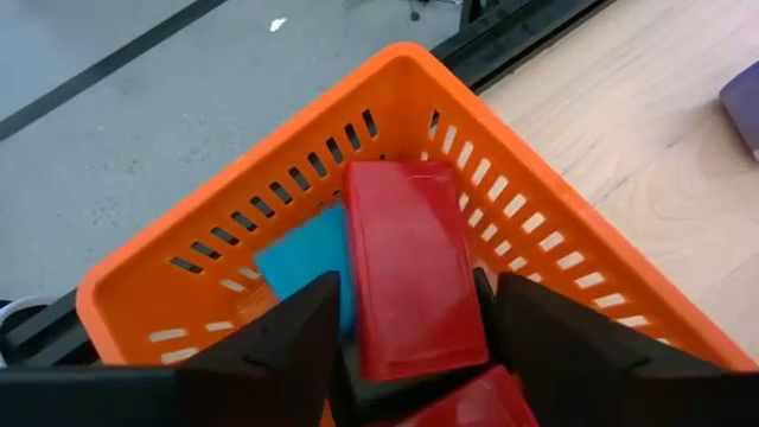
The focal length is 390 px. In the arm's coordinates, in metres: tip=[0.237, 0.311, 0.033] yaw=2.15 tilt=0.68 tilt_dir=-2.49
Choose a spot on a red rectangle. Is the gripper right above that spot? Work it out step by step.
Red rectangle: pixel (409, 267)
Going straight down, the gripper lands at: (418, 285)
Offset right in the image ~ -0.002 m
Offset up in the image ~ 0.004 m
Image right, in the arm's axes = (cos(yaw), sin(yaw)) = (cos(2.15), sin(2.15)) = (-0.547, 0.837)
Image up, in the arm's axes = (-sin(yaw), cos(yaw)) = (-0.837, -0.547)
Move = offset right * image right + offset up * image up = -0.002 * (-0.547, 0.837) + 0.004 * (-0.837, -0.547) = (-0.002, -0.004) m
New position = tip + move = (0.237, 0.311) + (-0.002, -0.004) = (0.235, 0.307) m
Distance to move = sqrt((-0.002)**2 + (-0.004)**2) = 0.004 m
Lined up (within 0.02 m)? 0.004 < 0.02, so yes
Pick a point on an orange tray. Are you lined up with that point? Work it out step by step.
Orange tray: pixel (215, 239)
Going straight down, the gripper lands at: (418, 285)
Offset right in the image ~ -0.058 m
Offset up in the image ~ 0.013 m
Image right, in the arm's axes = (cos(yaw), sin(yaw)) = (cos(2.15), sin(2.15)) = (-0.547, 0.837)
Image up, in the arm's axes = (-sin(yaw), cos(yaw)) = (-0.837, -0.547)
Move = offset right * image right + offset up * image up = -0.058 * (-0.547, 0.837) + 0.013 * (-0.837, -0.547) = (0.021, -0.056) m
New position = tip + move = (0.237, 0.311) + (0.021, -0.056) = (0.258, 0.255) m
Distance to move = sqrt(0.021**2 + (-0.056)**2) = 0.060 m
Lined up (within 0.02 m)? 0.060 >= 0.02, so no
